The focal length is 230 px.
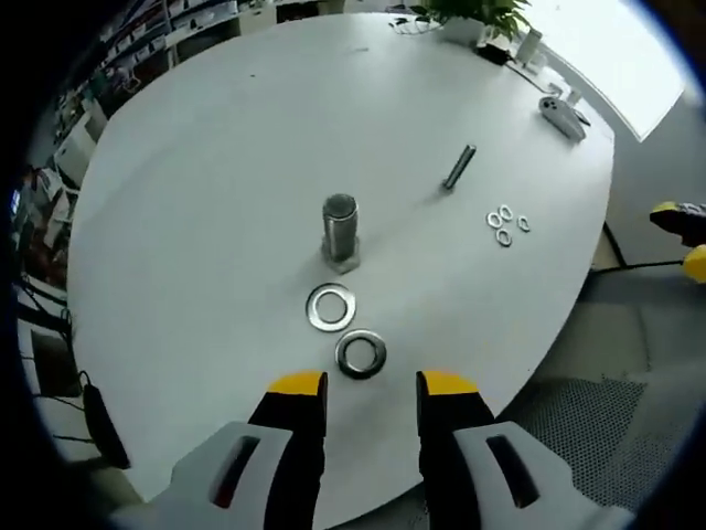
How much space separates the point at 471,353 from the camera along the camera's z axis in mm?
168

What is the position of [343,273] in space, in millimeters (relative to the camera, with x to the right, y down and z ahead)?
(-19, 3, 180)

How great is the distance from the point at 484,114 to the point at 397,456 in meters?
0.457

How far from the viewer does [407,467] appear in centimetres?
13.4

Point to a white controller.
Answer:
(563, 110)

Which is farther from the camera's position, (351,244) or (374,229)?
(374,229)

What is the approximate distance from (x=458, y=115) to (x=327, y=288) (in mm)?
306

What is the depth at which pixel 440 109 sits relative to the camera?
0.882ft

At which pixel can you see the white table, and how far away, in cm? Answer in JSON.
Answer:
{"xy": [199, 199], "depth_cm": 18.9}

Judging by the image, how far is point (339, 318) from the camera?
0.168 meters

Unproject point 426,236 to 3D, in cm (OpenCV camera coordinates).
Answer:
(5.0, -2.8, 19.7)

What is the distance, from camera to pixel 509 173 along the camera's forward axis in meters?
0.240

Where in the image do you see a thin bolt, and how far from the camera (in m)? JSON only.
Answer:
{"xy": [458, 167], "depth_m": 0.182}

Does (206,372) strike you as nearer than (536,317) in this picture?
Yes

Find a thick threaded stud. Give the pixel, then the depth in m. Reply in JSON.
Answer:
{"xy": [340, 230], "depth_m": 0.129}

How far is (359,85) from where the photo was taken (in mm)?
272

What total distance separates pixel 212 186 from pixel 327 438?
0.259m

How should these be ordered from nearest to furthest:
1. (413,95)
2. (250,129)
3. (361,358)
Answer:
(361,358)
(250,129)
(413,95)

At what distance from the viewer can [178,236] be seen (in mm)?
175

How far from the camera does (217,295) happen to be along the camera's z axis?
0.536 feet

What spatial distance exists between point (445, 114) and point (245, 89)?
0.321m
